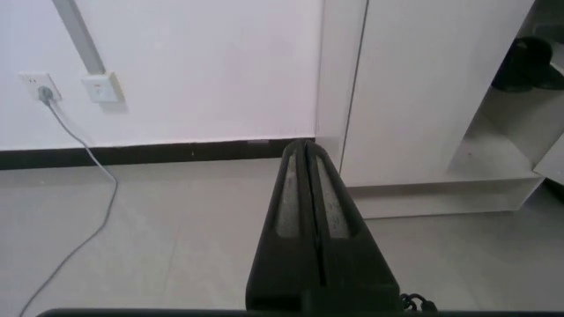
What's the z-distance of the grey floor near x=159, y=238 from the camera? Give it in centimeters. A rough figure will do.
Roughly 64 centimeters.
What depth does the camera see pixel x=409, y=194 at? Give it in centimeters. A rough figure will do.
Roughly 70 centimeters.
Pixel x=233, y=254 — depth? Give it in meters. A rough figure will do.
Roughly 0.61 meters.
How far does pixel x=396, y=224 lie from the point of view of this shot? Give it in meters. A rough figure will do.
Roughly 0.67 meters.
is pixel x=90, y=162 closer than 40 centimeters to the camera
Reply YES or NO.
NO.
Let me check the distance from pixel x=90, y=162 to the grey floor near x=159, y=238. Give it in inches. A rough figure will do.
Roughly 13 inches.
